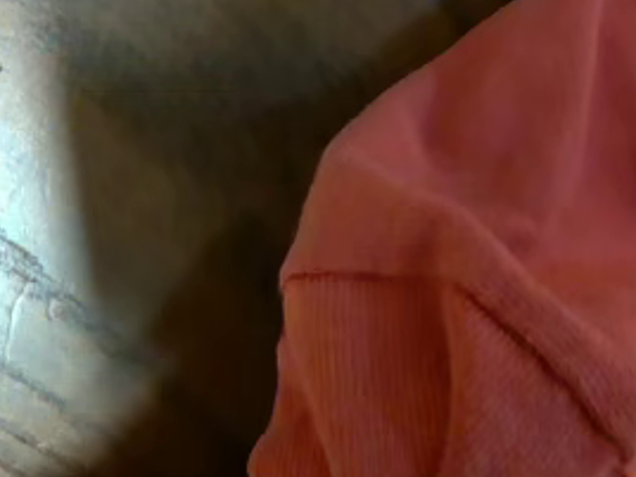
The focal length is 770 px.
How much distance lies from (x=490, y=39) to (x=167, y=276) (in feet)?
0.218

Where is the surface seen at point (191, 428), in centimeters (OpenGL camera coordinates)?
(-2.3, -3.5, -14.6)

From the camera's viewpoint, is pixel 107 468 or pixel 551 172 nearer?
pixel 551 172

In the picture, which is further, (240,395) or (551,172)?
(240,395)

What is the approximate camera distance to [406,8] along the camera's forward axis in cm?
13.0

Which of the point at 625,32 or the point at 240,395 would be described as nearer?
the point at 625,32

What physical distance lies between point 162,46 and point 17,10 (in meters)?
0.021

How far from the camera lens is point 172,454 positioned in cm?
14.6

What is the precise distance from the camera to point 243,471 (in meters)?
0.151

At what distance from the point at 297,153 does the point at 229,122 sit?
1.3 centimetres

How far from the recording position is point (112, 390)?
139mm

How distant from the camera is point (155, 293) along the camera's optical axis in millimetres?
135

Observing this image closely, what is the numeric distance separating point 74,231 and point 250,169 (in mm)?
30

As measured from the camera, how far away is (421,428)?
9.0 cm

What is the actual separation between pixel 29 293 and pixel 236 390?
0.040 meters

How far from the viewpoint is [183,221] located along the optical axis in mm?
132

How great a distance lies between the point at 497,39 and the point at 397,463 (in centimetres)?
6.9

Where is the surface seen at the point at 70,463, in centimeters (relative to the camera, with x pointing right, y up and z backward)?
(-4.4, -4.0, -14.2)

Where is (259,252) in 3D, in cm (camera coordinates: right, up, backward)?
(-1.0, -0.3, -13.8)

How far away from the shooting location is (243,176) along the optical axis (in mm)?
132

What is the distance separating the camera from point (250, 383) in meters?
0.146
